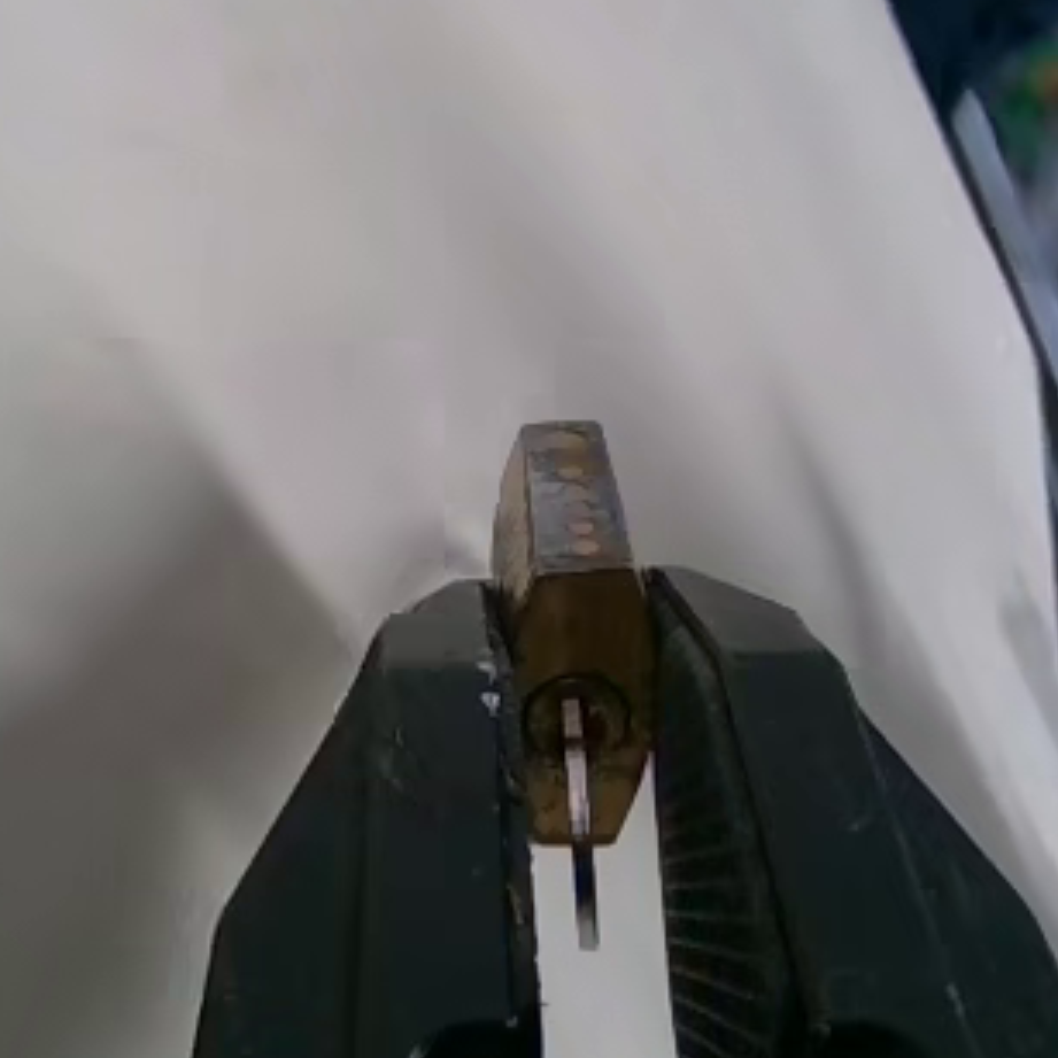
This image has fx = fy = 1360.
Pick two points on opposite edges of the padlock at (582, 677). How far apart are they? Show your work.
True size ≈ 3.5 cm
Opposite edges: (547, 426), (606, 842)
Apparent size = √((606 − 547)² + (842 − 426)²) = 420 px
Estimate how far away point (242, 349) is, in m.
0.12
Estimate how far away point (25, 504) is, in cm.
9.3
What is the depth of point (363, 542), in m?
0.12
